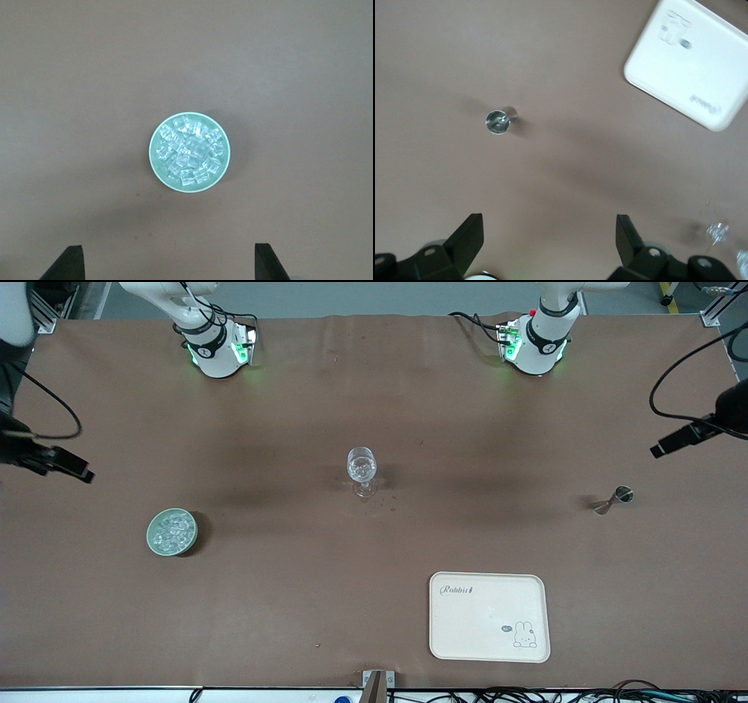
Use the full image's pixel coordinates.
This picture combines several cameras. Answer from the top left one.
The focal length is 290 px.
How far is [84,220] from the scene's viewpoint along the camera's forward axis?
1.820 ft

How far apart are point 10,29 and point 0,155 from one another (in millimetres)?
236

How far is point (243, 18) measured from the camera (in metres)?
0.511

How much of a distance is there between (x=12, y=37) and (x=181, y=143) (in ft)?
1.220

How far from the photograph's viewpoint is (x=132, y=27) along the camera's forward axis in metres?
0.523

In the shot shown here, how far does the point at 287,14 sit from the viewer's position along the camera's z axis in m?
0.506

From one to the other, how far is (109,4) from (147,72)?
0.455 feet

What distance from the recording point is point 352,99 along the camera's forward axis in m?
0.511

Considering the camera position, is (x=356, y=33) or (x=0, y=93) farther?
(x=0, y=93)

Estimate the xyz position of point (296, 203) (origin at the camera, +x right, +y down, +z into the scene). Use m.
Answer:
(0.202, 0.118, 0.531)

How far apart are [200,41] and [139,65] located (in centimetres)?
11.7

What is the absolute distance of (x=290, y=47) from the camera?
0.511 metres

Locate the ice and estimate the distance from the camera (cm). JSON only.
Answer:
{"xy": [189, 151], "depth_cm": 49.7}

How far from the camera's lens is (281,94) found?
517mm

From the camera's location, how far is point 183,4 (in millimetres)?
515

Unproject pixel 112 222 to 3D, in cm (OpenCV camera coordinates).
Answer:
(-14.0, 15.8, 55.2)

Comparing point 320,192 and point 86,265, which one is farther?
point 86,265
